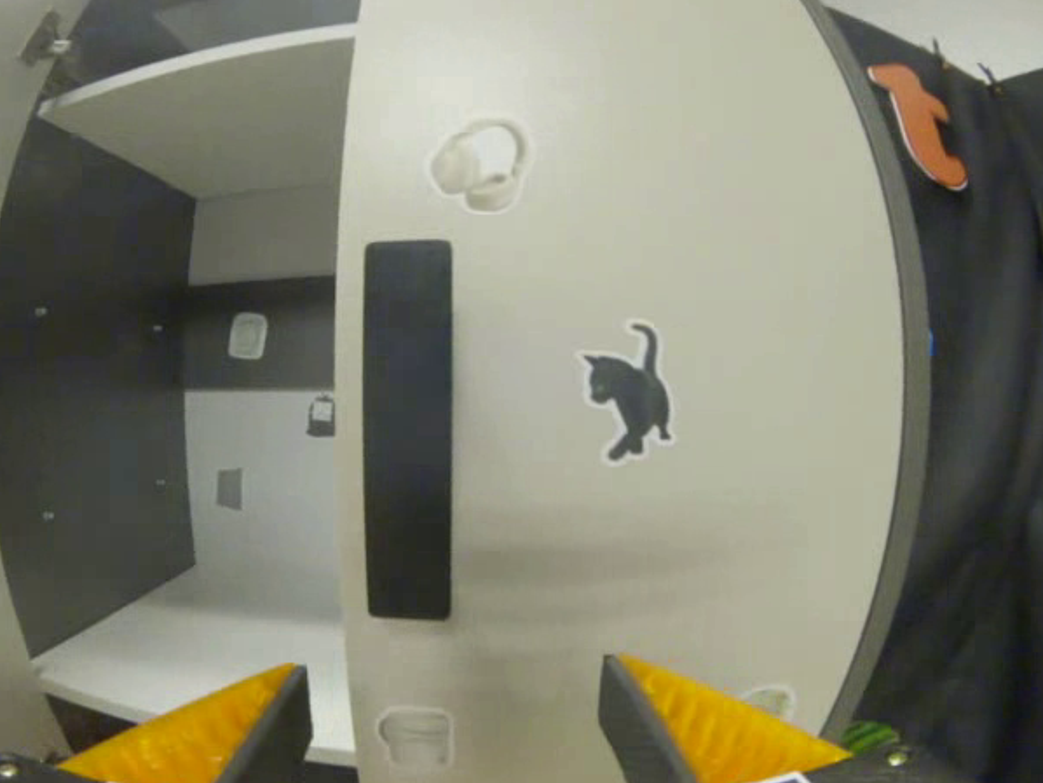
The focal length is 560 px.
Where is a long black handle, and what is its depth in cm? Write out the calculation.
Position in the image: (410, 265)
Edge pixels: (363, 430), (450, 430)
Span in pixels = 450 - 363 = 87 px
Physical span ~ 2.8 cm
Distance = focal length * physical span / span in pixels = 560 * 2.8 / 87 = 18.0 cm
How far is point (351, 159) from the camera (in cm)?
19.7
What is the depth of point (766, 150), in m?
0.179
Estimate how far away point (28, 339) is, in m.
0.274
